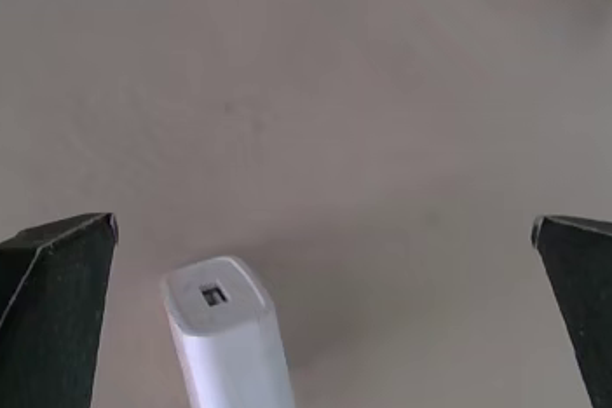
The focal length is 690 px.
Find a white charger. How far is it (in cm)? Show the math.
Location: (231, 374)
Opposite edges: (186, 387), (286, 362)
Span in the image = sqrt((286 - 186)**2 + (387 - 362)**2) = 103 px
True span ~ 2.5 cm
Distance = focal length * true span / span in the image = 690 * 2.5 / 103 = 16.7 cm
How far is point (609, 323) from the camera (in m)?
0.08
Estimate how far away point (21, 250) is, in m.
0.08
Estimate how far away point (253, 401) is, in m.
0.17
